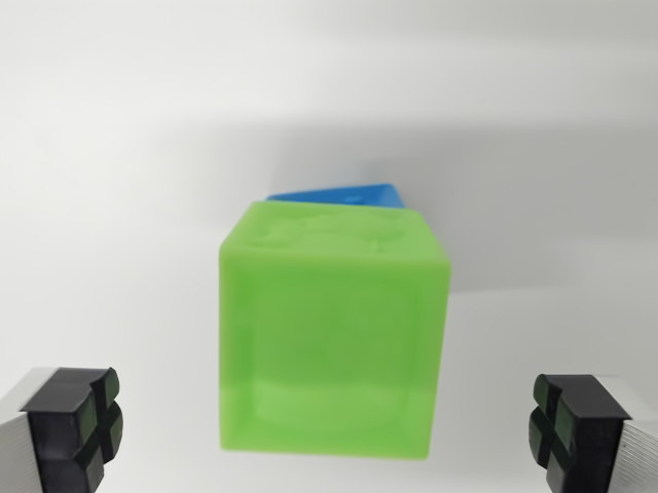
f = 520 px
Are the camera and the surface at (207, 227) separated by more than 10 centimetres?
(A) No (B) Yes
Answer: (B)
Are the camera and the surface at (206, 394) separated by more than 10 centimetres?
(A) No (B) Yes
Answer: (B)
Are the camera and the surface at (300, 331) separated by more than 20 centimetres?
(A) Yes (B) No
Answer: (B)
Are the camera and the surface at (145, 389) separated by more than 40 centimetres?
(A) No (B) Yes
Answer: (A)
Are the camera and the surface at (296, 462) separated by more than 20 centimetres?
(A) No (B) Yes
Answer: (B)
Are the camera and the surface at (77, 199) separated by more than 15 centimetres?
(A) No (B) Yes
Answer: (B)
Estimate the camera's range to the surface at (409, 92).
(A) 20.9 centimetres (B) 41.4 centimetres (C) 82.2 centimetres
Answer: (A)
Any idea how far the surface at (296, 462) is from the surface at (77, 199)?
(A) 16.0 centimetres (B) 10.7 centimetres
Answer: (A)
